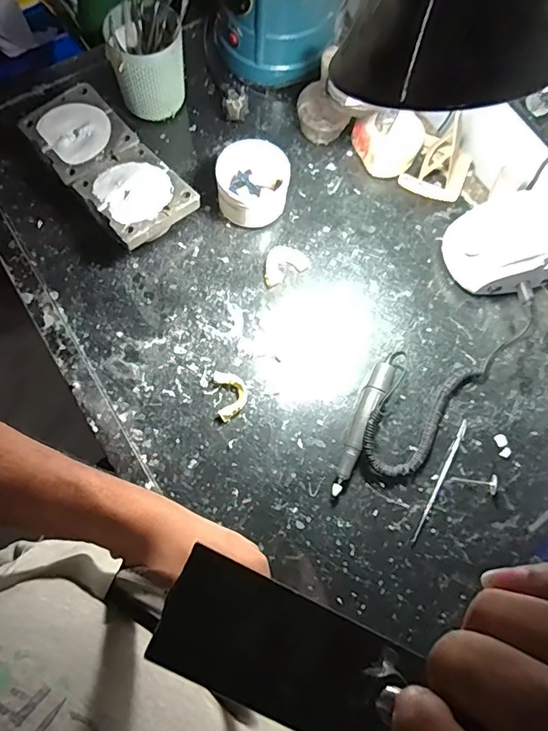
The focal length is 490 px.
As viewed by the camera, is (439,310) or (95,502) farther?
(439,310)

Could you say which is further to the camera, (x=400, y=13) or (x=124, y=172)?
(x=124, y=172)

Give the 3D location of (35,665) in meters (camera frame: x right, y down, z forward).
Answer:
(-0.090, 0.114, 0.178)

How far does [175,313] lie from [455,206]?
411mm

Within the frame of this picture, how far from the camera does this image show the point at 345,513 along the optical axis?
0.567 meters

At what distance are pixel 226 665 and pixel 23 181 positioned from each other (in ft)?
2.311

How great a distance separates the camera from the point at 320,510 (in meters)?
0.567

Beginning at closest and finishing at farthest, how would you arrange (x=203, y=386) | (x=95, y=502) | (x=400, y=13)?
1. (x=95, y=502)
2. (x=400, y=13)
3. (x=203, y=386)

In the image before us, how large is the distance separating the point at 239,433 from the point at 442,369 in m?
0.266

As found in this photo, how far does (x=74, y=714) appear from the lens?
0.168m

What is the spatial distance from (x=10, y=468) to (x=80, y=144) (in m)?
0.521

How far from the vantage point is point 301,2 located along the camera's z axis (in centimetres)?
66.6

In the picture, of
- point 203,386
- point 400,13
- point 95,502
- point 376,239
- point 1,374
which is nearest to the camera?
point 95,502

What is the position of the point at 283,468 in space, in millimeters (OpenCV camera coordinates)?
(10, 122, 579)

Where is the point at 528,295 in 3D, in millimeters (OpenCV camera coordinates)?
(319, -88, 649)

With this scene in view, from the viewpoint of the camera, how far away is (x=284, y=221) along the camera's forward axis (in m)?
0.683

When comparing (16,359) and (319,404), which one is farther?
(16,359)

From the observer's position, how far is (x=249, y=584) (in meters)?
0.169

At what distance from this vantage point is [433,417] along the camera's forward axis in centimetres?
60.2

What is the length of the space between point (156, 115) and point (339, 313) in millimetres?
380

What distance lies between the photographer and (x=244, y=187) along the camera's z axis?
0.672 meters

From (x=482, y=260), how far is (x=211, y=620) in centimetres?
58.4

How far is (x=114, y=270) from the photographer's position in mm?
642
